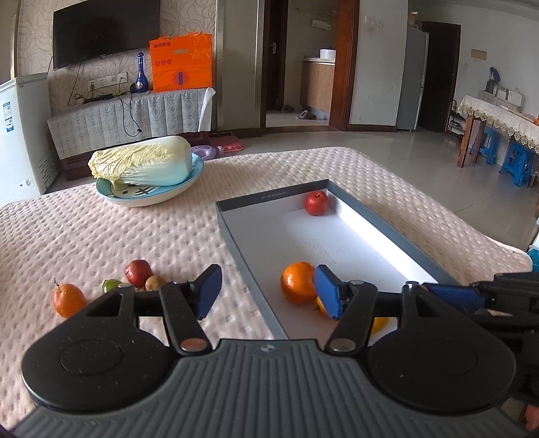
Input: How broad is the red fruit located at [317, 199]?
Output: Around 3.2 centimetres, I'd say.
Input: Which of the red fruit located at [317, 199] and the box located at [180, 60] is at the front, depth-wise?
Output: Closer: the red fruit
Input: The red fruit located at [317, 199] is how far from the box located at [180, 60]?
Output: approx 149.4 centimetres
